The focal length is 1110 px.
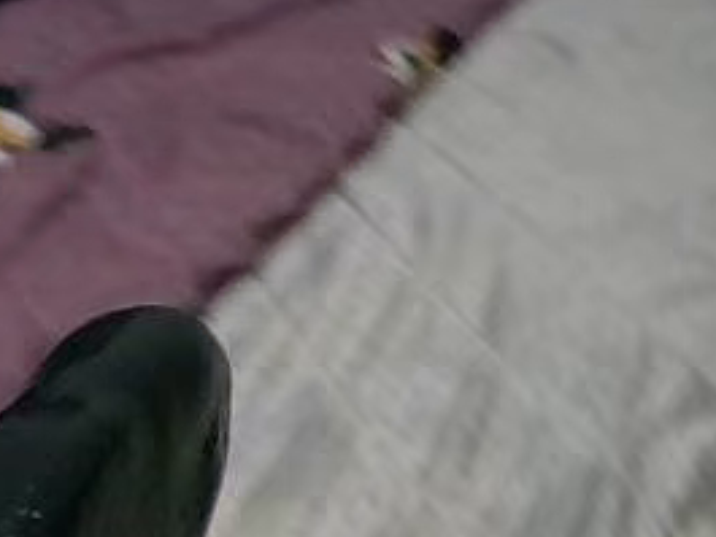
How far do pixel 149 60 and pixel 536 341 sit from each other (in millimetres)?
475

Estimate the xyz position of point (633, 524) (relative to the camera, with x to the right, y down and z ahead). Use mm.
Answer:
(136, 127, 529)

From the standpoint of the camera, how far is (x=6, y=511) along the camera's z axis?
0.07 meters

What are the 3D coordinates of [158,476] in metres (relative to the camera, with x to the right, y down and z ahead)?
(-0.015, 0.016, 0.085)

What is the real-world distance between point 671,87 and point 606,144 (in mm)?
129

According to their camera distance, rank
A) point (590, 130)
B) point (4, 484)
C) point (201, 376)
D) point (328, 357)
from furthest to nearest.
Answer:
point (590, 130)
point (328, 357)
point (201, 376)
point (4, 484)

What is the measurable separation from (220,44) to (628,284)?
1.510ft

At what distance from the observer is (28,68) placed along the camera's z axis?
3.192 feet

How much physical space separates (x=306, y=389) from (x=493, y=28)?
56.0 centimetres

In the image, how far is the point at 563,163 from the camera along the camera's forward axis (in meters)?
0.85

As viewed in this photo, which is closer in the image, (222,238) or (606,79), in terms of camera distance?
(222,238)

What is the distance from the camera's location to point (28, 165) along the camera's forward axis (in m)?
0.84

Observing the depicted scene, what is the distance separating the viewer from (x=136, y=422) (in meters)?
0.08

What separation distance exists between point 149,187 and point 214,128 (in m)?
0.10

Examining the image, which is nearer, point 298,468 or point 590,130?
point 298,468

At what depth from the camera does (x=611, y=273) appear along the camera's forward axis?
2.355ft

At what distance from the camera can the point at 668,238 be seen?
0.75 meters

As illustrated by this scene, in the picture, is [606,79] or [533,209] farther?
[606,79]

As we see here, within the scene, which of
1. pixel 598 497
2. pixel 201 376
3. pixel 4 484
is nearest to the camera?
pixel 4 484

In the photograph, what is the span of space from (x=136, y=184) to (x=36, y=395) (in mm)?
736

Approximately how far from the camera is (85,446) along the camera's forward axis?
7.5cm

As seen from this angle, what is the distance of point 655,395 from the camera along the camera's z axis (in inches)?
24.04

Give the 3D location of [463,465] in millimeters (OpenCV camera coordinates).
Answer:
(55, 104, 573)
